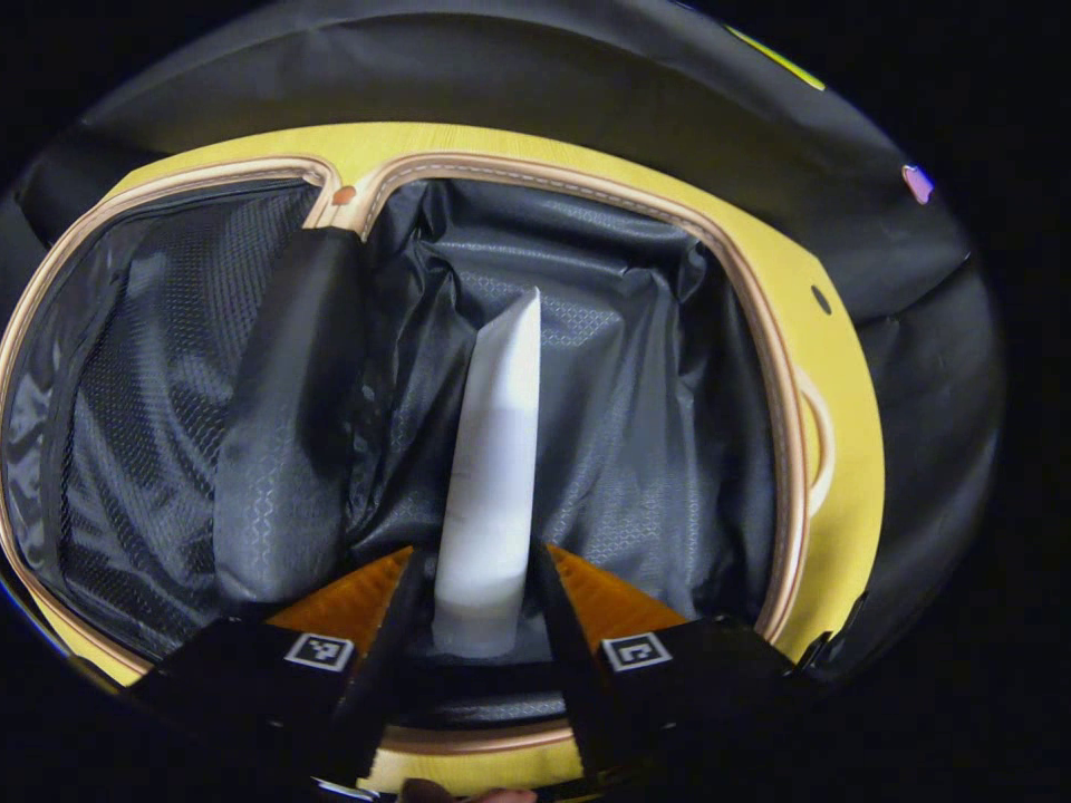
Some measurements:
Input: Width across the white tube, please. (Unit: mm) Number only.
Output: 32
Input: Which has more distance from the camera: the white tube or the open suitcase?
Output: open suitcase
